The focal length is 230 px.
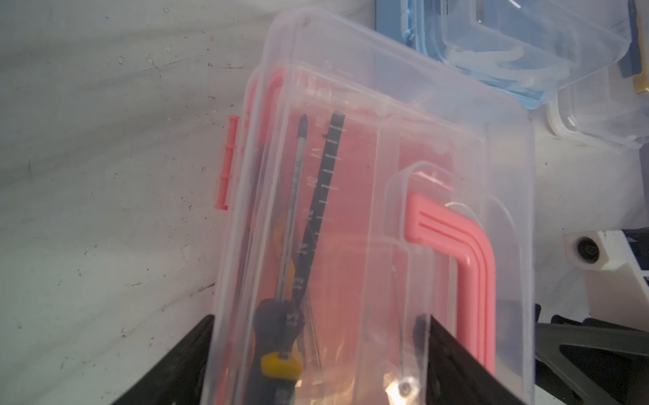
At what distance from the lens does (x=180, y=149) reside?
0.585 ft

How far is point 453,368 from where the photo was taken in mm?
70

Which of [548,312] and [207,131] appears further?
[548,312]

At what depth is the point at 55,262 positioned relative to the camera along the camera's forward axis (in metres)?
0.15

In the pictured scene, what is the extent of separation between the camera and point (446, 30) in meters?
0.17

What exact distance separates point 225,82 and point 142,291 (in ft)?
0.54

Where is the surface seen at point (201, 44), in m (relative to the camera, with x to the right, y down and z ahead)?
(-0.100, -0.122, 0.190)

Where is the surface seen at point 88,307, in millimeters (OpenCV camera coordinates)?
(-155, 68, 152)

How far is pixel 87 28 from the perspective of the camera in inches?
6.49

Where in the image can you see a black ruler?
[328, 168]

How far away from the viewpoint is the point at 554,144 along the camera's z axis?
346 mm

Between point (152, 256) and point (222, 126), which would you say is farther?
point (222, 126)

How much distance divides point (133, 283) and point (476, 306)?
210mm

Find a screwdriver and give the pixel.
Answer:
[293,217]

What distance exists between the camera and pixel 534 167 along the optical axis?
311 millimetres

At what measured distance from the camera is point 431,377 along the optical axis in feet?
0.27

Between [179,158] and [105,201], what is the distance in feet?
0.18

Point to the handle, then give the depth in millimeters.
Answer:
[466, 252], 95 millimeters

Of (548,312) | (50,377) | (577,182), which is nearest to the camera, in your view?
(50,377)

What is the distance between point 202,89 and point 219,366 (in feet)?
0.61
